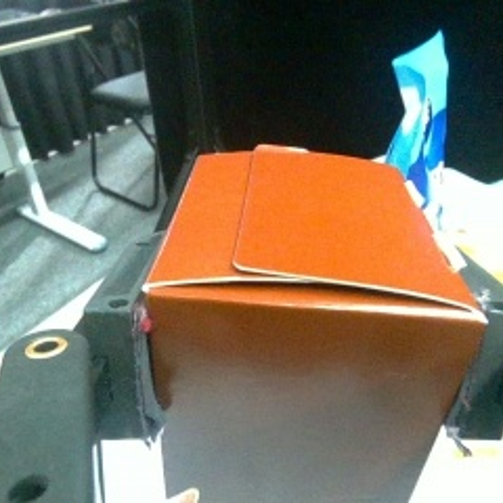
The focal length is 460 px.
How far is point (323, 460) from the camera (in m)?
0.089
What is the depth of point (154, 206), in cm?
186.0
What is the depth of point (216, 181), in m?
0.121
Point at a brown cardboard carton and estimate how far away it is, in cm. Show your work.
Location: (317, 317)
Endpoints: (154, 326), (483, 323)
Size in the image = sqrt((483 - 154)^2 + (326 - 323)^2) = 329 px
True size: about 5.3 cm
Depth = focal length * true size / size in the image = 460 * 5.3 / 329 = 7.4 cm
